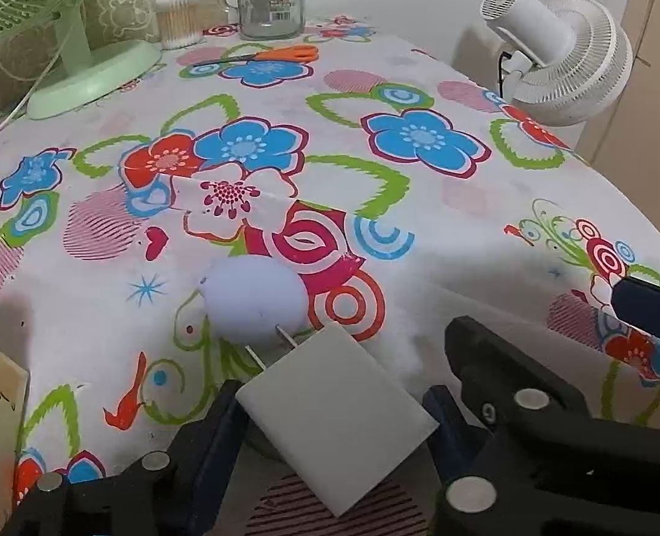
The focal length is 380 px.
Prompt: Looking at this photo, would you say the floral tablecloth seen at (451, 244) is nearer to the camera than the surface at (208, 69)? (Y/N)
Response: Y

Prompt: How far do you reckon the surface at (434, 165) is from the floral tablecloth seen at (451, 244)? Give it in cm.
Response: 6.4

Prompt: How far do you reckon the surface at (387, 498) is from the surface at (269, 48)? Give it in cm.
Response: 40.5

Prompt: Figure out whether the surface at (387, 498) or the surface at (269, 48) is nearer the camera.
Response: surface at (387, 498)

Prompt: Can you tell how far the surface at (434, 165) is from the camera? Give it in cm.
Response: 20.9

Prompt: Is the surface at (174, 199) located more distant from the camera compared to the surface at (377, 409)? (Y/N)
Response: Y

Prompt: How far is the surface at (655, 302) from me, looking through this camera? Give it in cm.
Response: 10.5

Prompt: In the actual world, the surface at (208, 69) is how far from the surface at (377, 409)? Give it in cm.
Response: 34.7

